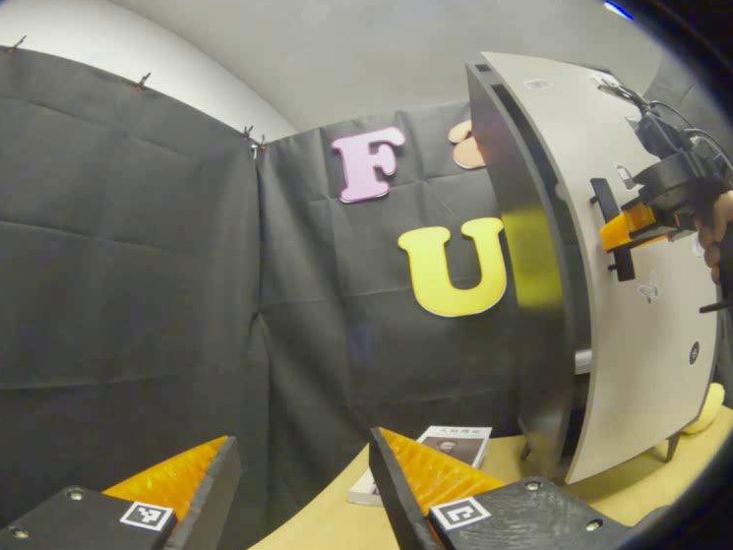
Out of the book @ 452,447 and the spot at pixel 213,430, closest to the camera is the book @ 452,447.
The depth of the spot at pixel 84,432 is 14.5 inches.
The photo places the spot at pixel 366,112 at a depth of 100.4 inches.
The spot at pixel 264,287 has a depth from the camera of 41.8 inches.
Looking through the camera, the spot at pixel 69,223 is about 17.5 inches away.
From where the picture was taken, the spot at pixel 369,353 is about 38.7 inches away.
